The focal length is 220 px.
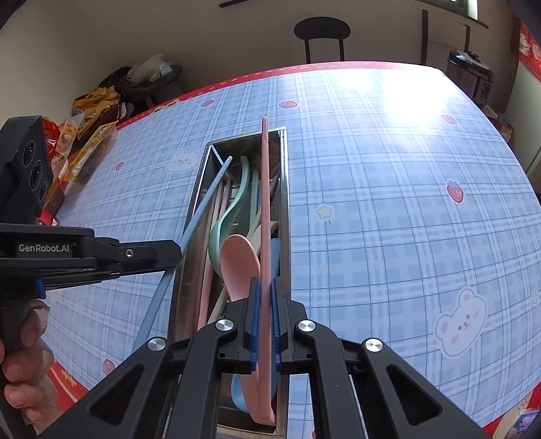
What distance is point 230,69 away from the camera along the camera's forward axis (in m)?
0.99

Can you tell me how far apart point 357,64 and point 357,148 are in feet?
0.96

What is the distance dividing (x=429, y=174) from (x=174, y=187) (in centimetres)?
32.9

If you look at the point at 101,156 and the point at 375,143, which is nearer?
the point at 375,143

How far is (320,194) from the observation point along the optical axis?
221mm

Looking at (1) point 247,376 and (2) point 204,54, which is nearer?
(1) point 247,376

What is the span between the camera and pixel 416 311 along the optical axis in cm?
14.3

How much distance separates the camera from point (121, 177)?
34.7 centimetres

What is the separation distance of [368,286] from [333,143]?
0.17m

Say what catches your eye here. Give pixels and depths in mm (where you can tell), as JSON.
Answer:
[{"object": "blue chopstick", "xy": [201, 210], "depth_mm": 189}, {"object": "metal utensil box", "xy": [285, 203], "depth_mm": 175}, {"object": "mint green spoon", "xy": [226, 218], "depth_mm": 201}, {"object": "blue spoon", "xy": [238, 392]}, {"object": "pink chopstick", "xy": [264, 203]}, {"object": "pink spoon", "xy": [240, 264], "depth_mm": 158}]

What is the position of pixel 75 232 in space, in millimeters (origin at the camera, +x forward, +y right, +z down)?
(74, -93, 5)

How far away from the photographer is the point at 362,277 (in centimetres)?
17.0

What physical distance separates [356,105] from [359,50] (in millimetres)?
990

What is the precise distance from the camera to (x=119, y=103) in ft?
2.35

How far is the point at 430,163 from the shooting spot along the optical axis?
208 mm

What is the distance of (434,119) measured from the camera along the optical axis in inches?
9.48

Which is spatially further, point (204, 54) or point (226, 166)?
point (204, 54)

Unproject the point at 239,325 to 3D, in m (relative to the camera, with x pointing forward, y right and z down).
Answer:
(0.079, -0.012, 0.042)
